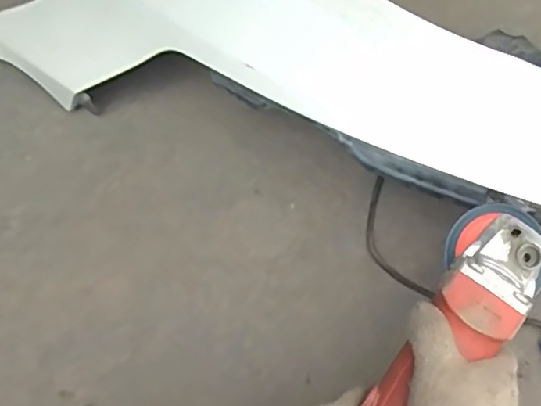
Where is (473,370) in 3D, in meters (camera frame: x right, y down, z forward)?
(0.139, 0.115, 0.382)

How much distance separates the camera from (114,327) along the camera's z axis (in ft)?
2.251

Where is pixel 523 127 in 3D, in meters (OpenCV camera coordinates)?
(0.245, -0.072, 0.522)

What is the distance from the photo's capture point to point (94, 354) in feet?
2.226

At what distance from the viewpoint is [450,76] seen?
0.584 meters

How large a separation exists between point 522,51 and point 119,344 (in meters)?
0.575

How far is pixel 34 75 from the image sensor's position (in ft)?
3.139

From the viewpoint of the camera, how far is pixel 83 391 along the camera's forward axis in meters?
0.668

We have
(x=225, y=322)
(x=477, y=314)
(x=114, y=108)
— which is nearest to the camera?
(x=477, y=314)

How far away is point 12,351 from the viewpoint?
721 mm

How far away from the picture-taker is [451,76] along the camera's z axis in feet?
1.912

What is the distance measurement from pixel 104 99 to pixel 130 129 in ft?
0.192

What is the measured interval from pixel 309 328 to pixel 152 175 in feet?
0.983

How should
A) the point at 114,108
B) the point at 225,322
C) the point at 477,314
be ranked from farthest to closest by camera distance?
the point at 114,108
the point at 225,322
the point at 477,314

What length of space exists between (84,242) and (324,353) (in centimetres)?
33.4

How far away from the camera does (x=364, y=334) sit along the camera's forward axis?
1.989 feet

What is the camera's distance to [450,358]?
0.381m

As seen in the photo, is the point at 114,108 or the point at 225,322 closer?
the point at 225,322

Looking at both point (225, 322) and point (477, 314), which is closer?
point (477, 314)

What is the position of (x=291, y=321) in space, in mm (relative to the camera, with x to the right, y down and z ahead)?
(28, 126, 638)

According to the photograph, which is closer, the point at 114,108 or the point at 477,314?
the point at 477,314

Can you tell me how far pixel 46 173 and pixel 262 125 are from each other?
28.6 cm

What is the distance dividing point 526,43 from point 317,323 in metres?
0.431
